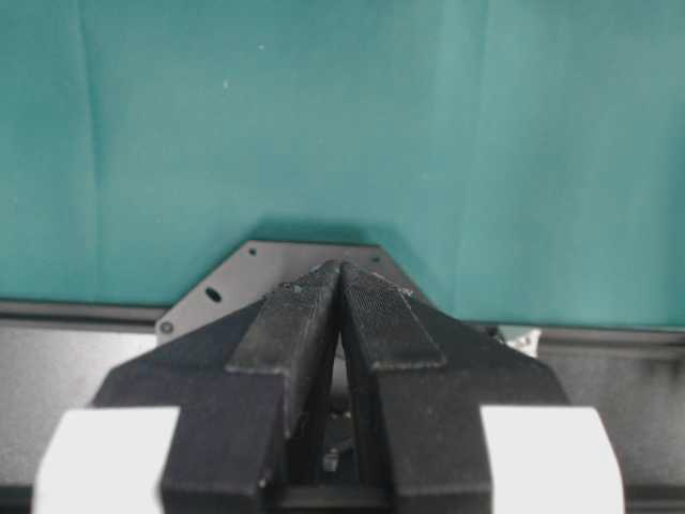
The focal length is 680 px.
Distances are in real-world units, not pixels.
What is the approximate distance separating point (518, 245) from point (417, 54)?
10.1 centimetres

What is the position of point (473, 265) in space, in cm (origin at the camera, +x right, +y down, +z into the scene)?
(6.8, 0.6, 32.5)

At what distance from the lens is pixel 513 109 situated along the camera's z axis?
0.31 meters

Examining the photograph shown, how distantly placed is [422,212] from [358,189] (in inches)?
1.26

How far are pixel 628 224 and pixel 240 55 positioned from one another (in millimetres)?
196

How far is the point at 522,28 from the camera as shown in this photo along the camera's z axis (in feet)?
0.97

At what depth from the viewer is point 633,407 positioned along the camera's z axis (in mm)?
345

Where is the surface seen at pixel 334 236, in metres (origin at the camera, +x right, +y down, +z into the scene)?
(0.002, -0.008, 0.319)

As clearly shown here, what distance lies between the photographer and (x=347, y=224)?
318 mm

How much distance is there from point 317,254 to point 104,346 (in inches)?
4.54

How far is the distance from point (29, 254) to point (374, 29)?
18.9cm

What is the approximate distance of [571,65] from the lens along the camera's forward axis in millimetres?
302

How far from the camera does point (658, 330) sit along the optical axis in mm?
336

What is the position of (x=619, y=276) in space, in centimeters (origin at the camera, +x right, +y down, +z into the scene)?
(13.9, 1.1, 32.8)

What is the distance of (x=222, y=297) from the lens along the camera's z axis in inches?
12.12

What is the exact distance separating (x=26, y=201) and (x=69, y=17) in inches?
3.34

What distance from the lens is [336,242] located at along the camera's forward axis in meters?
0.31

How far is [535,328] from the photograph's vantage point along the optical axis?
0.33 metres
